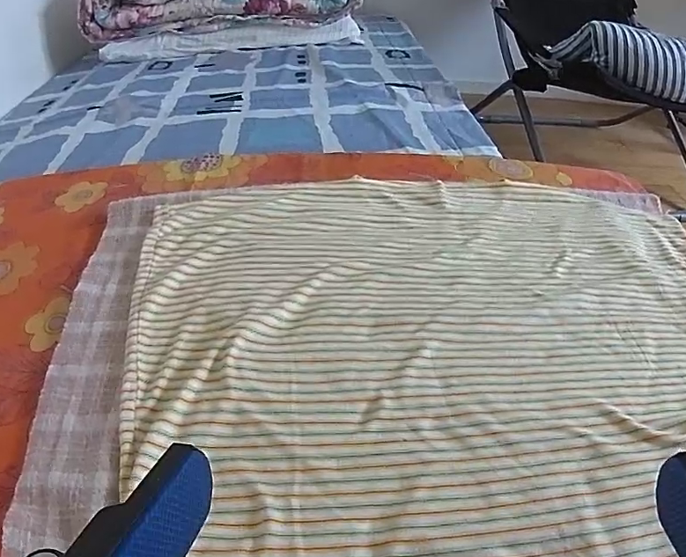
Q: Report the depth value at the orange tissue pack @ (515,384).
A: I don't see the orange tissue pack anywhere in the frame.
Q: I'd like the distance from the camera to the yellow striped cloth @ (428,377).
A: 14.8 in
